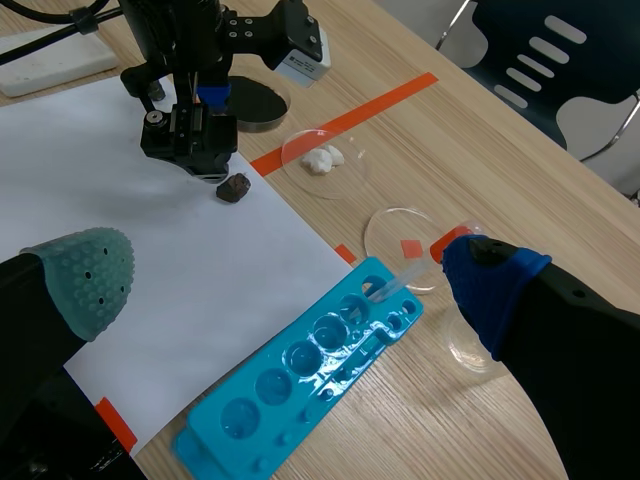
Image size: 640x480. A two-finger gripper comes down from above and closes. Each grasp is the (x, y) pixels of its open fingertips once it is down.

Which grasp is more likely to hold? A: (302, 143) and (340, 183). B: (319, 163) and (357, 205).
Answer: A

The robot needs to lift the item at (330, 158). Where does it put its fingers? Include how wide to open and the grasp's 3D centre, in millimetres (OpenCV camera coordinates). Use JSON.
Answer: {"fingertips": [[309, 145], [339, 178]], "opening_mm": 48, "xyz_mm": [-2, -76, 394]}

